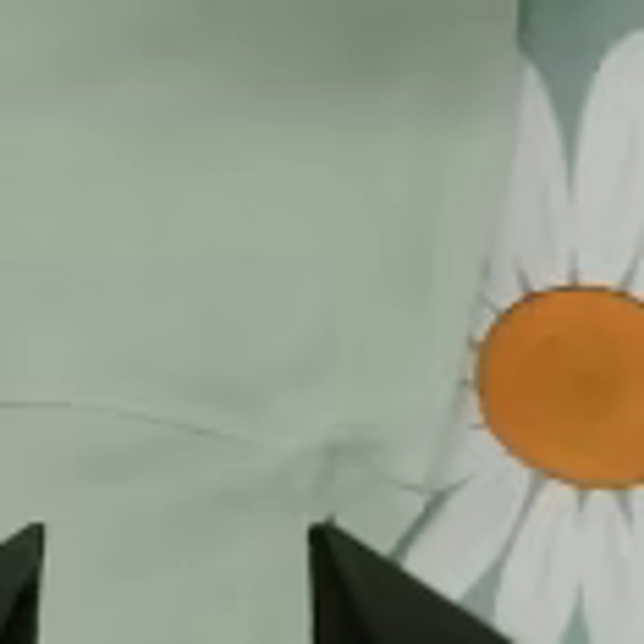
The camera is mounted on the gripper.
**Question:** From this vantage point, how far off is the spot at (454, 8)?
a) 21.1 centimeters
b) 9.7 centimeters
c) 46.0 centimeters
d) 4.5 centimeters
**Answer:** a

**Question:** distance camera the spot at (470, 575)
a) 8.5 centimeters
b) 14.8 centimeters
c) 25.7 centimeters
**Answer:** c

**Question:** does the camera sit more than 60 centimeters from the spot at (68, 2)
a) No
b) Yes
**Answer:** a

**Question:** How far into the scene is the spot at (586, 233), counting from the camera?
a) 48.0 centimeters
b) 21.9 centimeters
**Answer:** b

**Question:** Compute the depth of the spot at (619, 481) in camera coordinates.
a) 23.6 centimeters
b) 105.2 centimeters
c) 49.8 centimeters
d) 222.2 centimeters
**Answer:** a

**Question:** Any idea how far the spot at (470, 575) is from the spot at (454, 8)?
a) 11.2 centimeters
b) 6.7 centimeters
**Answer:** a

